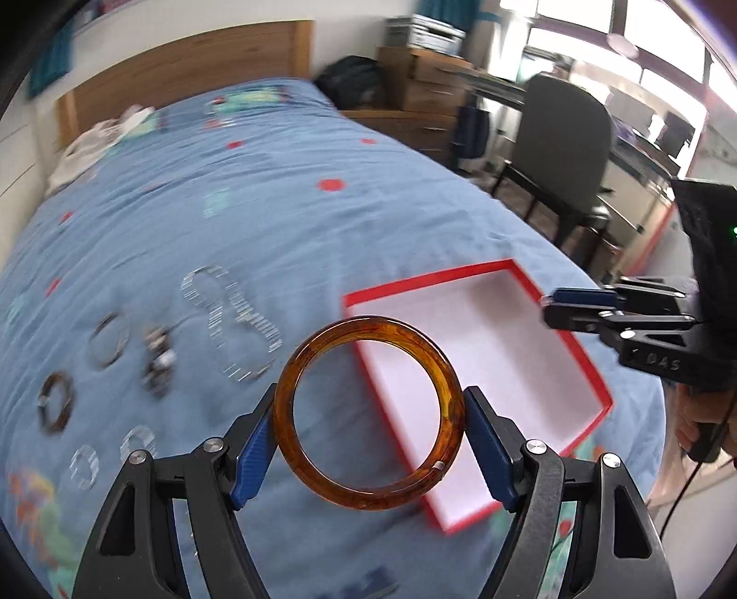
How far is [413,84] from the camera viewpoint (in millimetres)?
1210

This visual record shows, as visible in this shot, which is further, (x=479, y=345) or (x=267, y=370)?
(x=479, y=345)

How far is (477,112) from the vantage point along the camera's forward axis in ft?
4.147

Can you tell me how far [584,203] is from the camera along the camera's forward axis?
74.0cm

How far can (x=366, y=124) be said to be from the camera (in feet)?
4.356

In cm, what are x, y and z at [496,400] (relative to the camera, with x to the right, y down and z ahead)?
(11.3, 8.0, 23.6)

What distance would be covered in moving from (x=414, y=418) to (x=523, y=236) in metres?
0.364

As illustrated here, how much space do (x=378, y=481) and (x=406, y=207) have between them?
36.7 cm

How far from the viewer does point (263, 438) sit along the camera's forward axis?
3.18 inches

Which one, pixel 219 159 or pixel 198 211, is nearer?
pixel 198 211

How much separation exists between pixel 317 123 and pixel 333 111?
0.340 metres

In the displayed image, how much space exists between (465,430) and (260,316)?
217 millimetres

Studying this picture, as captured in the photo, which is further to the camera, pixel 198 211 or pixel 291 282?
pixel 198 211

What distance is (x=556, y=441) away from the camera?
209 mm

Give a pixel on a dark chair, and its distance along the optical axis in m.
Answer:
(562, 134), 0.663 m

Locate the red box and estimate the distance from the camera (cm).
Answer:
(591, 372), 21.6 cm

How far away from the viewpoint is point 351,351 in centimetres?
24.8

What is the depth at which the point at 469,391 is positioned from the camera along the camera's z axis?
10.5cm

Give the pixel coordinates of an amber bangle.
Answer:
(295,443)

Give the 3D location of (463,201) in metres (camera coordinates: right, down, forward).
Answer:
(0.157, -0.198, 0.454)
